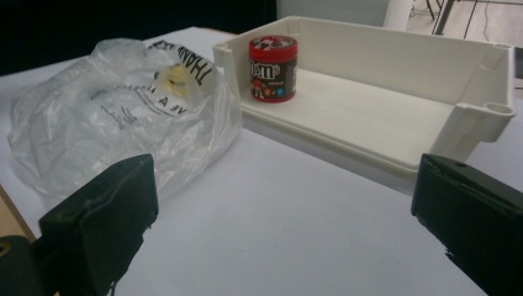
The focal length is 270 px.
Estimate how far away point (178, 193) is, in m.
0.245
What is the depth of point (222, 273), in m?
0.187
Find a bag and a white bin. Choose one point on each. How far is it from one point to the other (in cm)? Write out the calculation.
Bag: at (141, 100), depth: about 36.4 cm
White bin: at (403, 94), depth: about 38.8 cm
Offset across the image: about 37.1 cm
Depth offset = 38.8 - 36.4 = 2.4 cm
Distance = sqrt(offset across the image^2 + depth offset^2) = sqrt(37.1^2 + 2.4^2) = 37.2 cm
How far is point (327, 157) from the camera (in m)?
0.279
